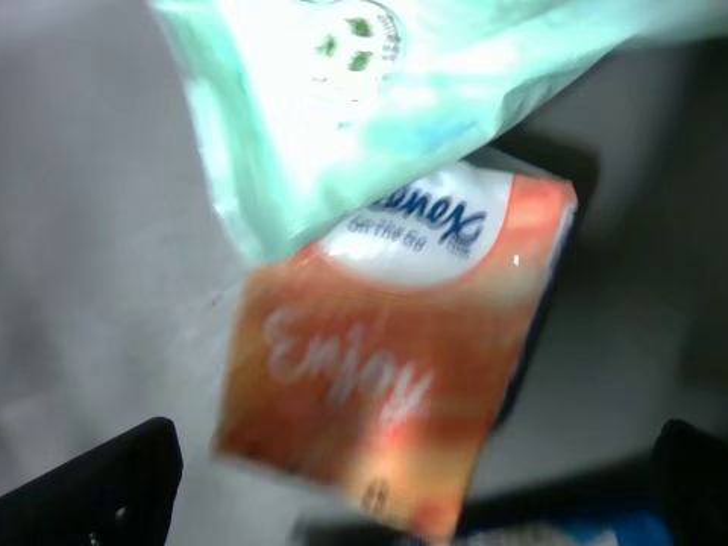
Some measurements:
point (231, 384) range from camera: 10 cm
camera-nearest of point (595, 308) and point (342, 267): point (342, 267)
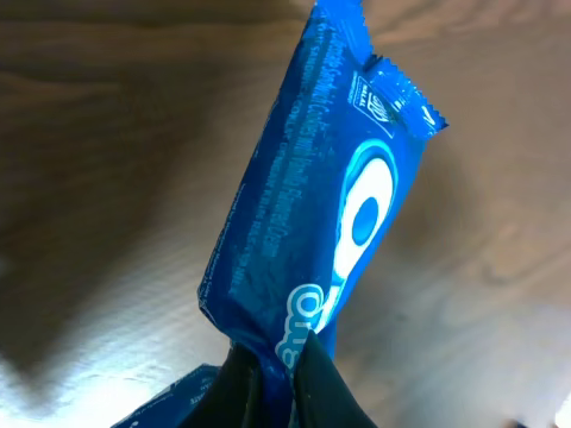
point (11, 126) range from camera: 13 cm
camera-nearest of point (554, 372) and point (124, 114): point (124, 114)
